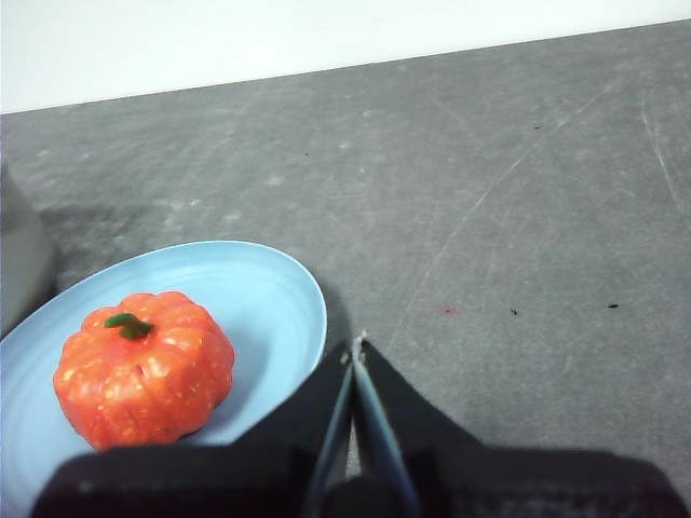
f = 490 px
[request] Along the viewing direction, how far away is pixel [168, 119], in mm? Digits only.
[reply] 658
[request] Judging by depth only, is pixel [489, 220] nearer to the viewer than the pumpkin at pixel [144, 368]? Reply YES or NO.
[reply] NO
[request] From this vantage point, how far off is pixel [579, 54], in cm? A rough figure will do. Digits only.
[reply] 60
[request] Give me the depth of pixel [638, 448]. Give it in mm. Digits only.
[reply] 208
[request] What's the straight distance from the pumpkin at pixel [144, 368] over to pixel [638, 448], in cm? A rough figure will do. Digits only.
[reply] 22
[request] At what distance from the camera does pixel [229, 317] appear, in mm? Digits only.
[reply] 314
